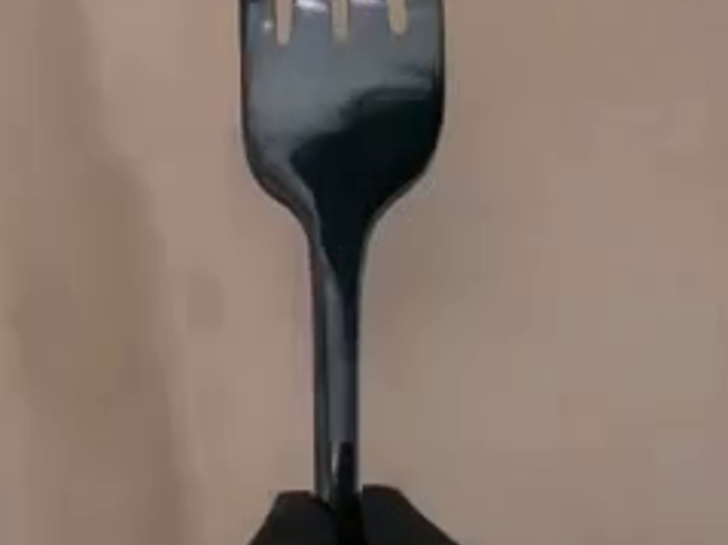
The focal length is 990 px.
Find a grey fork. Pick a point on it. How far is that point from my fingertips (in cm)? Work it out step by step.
Where the fingertips would meet: pixel (354, 533), depth ≈ 10.9 cm
Grey fork: pixel (342, 92), depth ≈ 11.0 cm
Forward = object depth − fingertip depth = 11.0 − 10.9 = 0.1 cm
Right of the fingertips ≈ -0.1 cm
Down from the fingertips ≈ -4.9 cm
Straight-line distance = √(forward² + right² + down²) = √(0.1² + (-0.1)² + (-4.9)²) = 4.9 cm
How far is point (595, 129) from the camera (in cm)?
15.5
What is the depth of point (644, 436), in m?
0.145
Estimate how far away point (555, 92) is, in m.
0.157
